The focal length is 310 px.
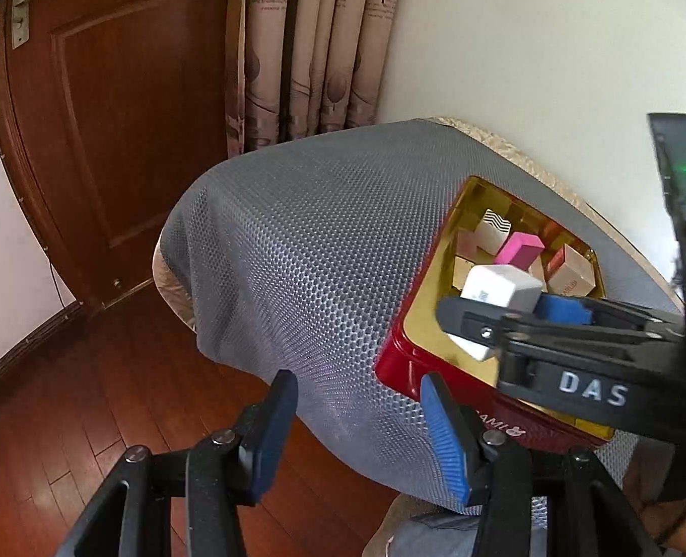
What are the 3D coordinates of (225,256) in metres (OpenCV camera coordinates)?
(-0.145, -0.028, 0.361)

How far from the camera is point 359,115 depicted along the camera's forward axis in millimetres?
813

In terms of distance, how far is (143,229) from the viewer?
78.2 cm

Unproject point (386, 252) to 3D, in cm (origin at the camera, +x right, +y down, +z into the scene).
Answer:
(4.0, -2.4, 28.5)

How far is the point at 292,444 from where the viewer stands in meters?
0.661

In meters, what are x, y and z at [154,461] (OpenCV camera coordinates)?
(-0.056, 0.052, 0.065)

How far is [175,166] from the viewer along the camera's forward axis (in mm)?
726

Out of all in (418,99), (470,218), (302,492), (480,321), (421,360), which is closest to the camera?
(480,321)

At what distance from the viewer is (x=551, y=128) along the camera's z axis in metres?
0.503

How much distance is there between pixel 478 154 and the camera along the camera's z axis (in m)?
0.493

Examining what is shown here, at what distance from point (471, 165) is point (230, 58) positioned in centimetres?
57.9

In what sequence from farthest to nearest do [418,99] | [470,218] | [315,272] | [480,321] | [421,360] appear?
1. [418,99]
2. [470,218]
3. [315,272]
4. [421,360]
5. [480,321]

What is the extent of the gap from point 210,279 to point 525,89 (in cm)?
73.1

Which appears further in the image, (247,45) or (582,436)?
(247,45)

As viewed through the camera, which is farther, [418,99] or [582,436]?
[418,99]

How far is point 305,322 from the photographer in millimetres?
275

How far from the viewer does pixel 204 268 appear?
0.390 meters

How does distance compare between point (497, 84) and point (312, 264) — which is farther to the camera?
point (497, 84)

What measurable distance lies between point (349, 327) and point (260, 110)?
2.078 feet

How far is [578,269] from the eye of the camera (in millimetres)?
245

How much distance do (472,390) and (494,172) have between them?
43.6 cm

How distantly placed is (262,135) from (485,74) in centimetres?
56.6

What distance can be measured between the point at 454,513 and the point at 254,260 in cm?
46.5
